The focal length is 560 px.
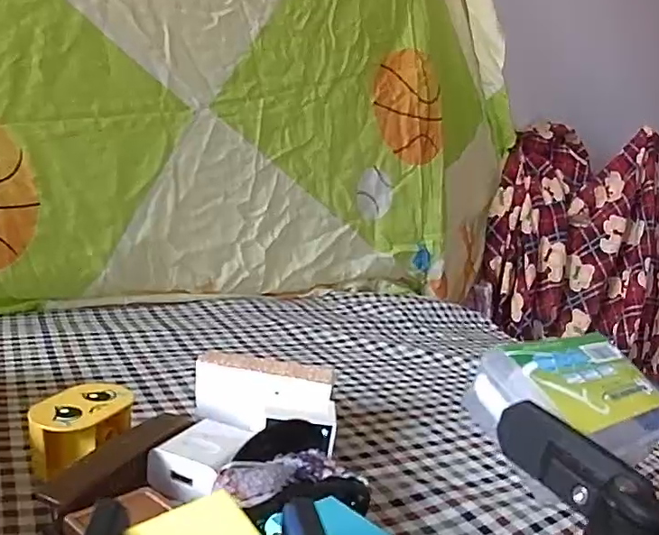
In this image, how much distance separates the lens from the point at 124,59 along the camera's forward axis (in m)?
0.48

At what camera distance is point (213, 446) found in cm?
23.8

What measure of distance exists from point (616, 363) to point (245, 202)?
1.494 feet

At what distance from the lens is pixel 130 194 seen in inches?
19.78

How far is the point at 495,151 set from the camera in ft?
2.94

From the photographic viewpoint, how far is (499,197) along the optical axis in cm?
89.5

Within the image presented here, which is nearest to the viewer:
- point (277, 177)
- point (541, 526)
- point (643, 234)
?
point (541, 526)

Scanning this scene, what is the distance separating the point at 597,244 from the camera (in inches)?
34.50

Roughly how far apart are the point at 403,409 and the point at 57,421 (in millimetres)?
238

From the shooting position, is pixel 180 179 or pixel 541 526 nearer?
pixel 541 526

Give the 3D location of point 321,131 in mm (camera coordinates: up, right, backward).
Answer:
(160, -4, -638)

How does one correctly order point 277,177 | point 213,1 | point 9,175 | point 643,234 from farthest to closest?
point 643,234 → point 277,177 → point 213,1 → point 9,175

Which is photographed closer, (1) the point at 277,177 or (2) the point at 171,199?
(2) the point at 171,199

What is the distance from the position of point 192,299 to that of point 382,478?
0.36 m

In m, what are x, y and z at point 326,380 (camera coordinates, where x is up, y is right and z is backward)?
(-0.061, -0.001, -0.296)

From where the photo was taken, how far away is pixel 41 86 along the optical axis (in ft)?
1.41

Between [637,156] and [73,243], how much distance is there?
91.6 cm

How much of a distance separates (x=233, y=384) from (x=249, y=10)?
1.424 ft

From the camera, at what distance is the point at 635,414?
6.48 inches

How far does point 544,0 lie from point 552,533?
970 millimetres

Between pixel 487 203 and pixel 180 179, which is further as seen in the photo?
pixel 487 203

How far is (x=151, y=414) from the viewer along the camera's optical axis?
0.31 metres

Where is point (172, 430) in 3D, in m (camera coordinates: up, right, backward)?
(-0.078, -0.074, -0.247)
